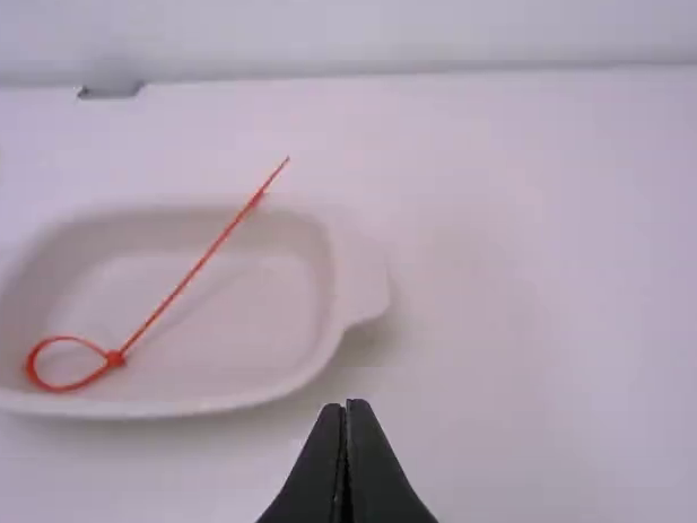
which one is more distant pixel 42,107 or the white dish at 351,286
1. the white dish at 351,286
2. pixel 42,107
2
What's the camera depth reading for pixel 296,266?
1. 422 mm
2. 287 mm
2
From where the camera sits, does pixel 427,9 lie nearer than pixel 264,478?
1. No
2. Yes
1
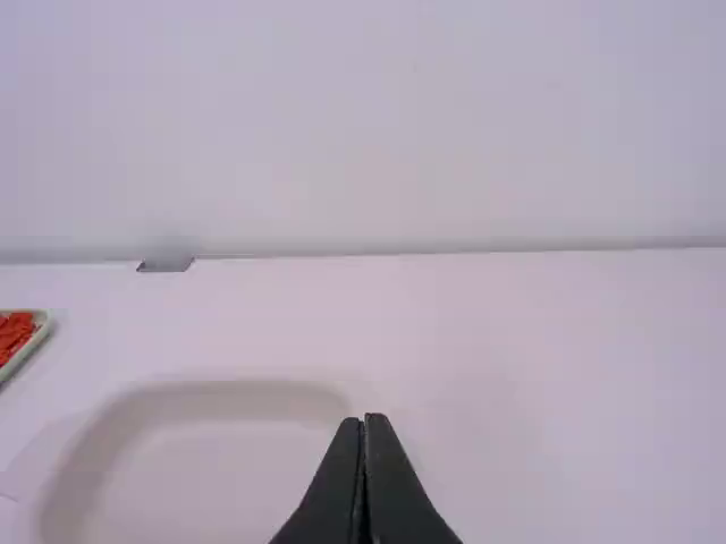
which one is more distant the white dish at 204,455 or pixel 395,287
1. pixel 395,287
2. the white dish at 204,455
1
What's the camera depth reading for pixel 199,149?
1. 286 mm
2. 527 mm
2
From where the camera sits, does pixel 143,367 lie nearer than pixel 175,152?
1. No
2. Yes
2
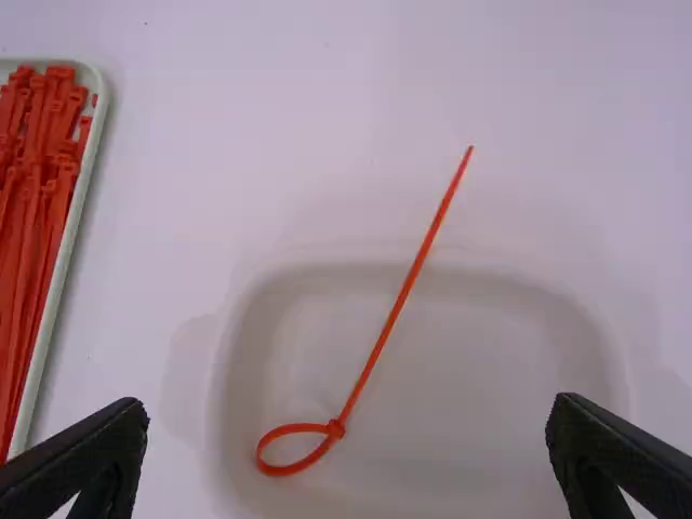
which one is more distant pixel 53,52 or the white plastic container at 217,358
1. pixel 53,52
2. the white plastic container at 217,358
1
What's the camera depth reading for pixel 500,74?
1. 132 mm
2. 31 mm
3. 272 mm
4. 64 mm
3
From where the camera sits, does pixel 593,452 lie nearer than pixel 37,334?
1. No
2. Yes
2
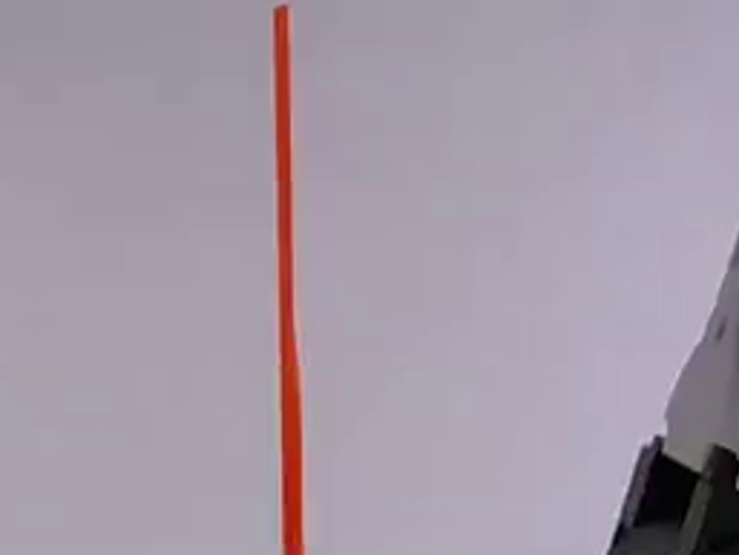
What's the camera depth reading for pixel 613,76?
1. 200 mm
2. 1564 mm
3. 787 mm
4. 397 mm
3
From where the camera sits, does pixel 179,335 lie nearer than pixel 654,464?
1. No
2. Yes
1
